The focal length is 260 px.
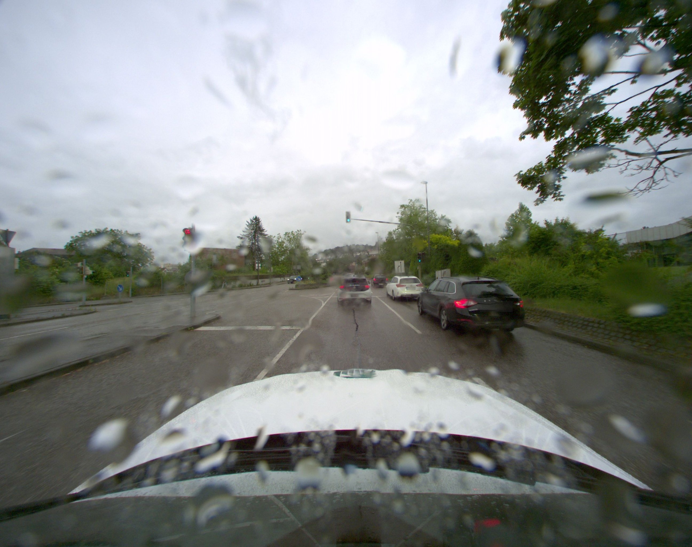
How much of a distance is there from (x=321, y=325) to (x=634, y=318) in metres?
7.16

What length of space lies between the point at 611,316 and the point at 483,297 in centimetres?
283

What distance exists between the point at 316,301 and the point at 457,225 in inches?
2531

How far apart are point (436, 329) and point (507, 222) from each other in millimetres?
41232

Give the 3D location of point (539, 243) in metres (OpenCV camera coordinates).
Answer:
(11.64, -1.73, 15.98)

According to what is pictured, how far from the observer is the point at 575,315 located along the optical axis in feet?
22.0

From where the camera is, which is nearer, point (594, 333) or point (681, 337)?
point (681, 337)

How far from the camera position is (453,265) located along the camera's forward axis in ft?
66.5

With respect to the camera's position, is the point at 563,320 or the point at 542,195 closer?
the point at 563,320

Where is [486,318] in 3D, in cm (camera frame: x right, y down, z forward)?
(312, 105, 597)

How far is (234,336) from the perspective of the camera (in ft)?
22.0

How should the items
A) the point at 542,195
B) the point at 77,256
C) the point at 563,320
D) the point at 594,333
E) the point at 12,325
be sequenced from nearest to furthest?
the point at 594,333, the point at 563,320, the point at 542,195, the point at 12,325, the point at 77,256

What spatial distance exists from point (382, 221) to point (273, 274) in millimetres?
35894

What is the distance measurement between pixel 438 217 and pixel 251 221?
1998 inches

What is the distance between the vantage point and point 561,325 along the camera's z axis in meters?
6.76

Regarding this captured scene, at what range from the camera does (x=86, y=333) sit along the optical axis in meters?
7.70

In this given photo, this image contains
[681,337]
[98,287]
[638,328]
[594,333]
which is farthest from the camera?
[98,287]

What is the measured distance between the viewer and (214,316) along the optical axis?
9.64m

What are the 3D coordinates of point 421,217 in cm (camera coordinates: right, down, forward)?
(1243, -947, 4554)

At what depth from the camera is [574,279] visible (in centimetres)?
1013

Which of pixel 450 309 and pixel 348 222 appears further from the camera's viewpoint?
pixel 348 222

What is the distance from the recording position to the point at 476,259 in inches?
713

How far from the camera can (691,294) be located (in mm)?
4891
